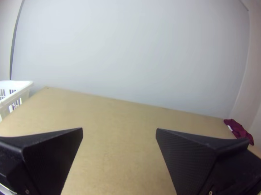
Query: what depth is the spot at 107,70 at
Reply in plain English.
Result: The spot at 107,70 lies at roughly 0.635 metres from the camera.
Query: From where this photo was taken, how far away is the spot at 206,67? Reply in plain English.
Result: The spot at 206,67 is at a depth of 0.720 metres.
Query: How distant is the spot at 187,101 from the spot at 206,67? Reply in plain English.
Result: Between the spot at 206,67 and the spot at 187,101, the distance is 0.275 metres.
